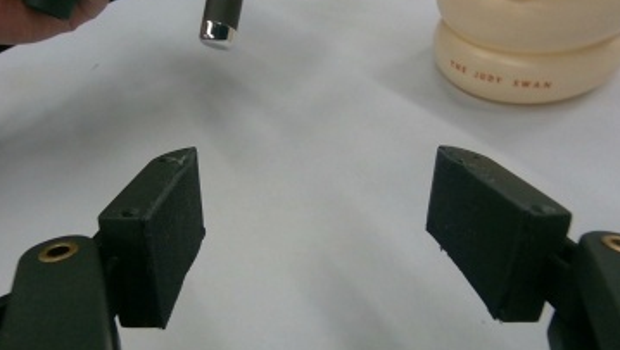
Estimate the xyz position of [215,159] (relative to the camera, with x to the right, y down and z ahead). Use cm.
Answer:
(-6.1, -1.0, 23.9)

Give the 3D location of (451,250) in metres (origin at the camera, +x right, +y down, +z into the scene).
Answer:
(0.036, 0.019, 0.097)

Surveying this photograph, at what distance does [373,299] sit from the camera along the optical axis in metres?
0.161

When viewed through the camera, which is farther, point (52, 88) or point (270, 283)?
point (52, 88)

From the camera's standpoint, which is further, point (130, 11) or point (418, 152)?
point (130, 11)

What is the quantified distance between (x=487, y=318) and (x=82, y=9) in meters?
0.260

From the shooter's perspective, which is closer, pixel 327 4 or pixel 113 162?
pixel 113 162

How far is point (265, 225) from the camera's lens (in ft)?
0.648

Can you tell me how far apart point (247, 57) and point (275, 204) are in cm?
16.2

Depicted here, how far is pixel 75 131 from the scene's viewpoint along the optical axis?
28.8 centimetres

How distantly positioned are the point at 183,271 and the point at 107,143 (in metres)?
0.224

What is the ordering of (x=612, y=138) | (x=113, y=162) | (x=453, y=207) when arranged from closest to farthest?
(x=453, y=207), (x=612, y=138), (x=113, y=162)

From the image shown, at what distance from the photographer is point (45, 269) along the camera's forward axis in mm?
61

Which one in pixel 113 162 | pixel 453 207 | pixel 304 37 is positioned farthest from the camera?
pixel 304 37

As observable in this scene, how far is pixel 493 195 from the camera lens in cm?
8.1

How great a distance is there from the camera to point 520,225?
0.240ft

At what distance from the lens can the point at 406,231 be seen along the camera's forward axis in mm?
180

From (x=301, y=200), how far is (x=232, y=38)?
9.4 cm

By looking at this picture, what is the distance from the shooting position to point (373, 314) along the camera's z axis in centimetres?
15.7

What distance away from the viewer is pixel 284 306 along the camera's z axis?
16.6cm

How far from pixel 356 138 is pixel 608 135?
127 mm

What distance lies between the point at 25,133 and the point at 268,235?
0.252m

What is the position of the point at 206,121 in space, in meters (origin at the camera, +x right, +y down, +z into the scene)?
(-0.075, -0.039, 0.267)
